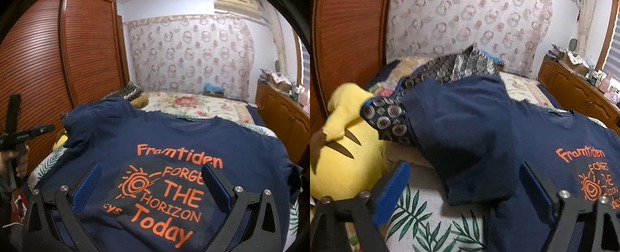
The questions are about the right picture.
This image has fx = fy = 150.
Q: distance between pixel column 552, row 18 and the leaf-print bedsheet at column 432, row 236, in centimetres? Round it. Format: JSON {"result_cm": 258}
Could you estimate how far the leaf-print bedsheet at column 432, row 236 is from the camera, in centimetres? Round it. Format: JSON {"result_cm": 12}
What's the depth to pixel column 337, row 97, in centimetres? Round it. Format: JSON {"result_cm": 30}
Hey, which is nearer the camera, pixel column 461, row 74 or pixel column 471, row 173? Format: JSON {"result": "pixel column 471, row 173"}
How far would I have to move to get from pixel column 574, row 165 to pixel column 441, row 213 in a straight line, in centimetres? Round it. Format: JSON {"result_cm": 25}
